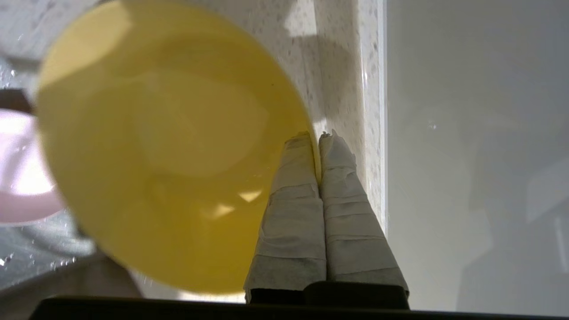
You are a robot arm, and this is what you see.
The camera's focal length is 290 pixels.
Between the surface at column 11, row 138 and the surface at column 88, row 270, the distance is 18.9 cm.
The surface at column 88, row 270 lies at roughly 38.0 cm from the camera.
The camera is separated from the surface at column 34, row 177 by 33.6 cm.
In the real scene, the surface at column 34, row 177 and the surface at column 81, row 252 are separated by 11.3 cm, point to point.
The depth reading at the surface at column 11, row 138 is 31.8 cm.
